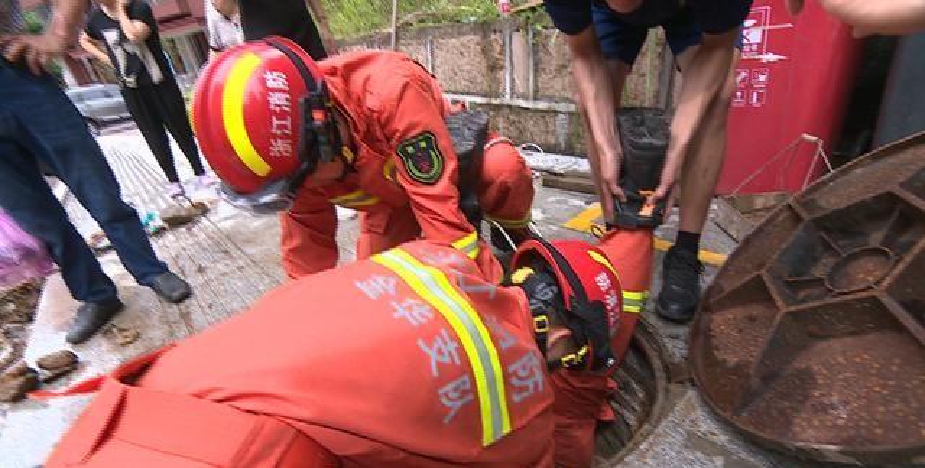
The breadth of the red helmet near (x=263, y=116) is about 0.26 m.
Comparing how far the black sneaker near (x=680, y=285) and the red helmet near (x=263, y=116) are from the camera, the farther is the black sneaker.
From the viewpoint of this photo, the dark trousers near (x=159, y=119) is 2.71 m away.
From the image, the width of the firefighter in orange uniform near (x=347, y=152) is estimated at 0.50 m.
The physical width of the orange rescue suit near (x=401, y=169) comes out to 0.51 m.
